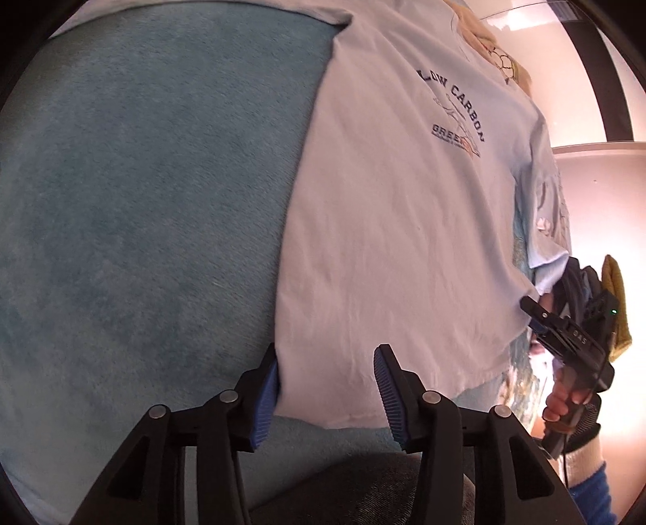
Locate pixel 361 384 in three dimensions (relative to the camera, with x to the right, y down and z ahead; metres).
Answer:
(0.025, 0.072, 0.164)

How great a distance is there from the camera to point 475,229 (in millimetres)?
230

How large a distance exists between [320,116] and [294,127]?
0.078 ft

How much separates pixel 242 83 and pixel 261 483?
10.96 inches

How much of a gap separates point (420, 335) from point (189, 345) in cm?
17.1

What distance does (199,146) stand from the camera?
0.367 feet

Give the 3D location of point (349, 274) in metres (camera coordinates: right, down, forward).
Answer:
(0.015, -0.005, 0.161)

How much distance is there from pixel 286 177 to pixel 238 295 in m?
0.07

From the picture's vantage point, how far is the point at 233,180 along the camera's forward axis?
12.5cm

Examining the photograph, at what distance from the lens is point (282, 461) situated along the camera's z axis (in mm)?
142

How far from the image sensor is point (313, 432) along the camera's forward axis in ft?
0.51

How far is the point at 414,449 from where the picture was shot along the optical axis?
0.204 ft

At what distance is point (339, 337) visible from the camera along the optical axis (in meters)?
0.16

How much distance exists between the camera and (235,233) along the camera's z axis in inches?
5.01

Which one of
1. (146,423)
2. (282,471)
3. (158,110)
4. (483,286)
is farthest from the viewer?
(483,286)

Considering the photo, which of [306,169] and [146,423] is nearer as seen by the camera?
[146,423]

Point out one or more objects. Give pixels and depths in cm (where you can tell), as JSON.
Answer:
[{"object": "teal blanket", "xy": [141, 193], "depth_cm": 9.7}, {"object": "light blue T-shirt", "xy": [396, 226], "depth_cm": 17.8}, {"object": "beige garment", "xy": [496, 52]}]

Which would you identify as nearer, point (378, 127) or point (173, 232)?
point (173, 232)
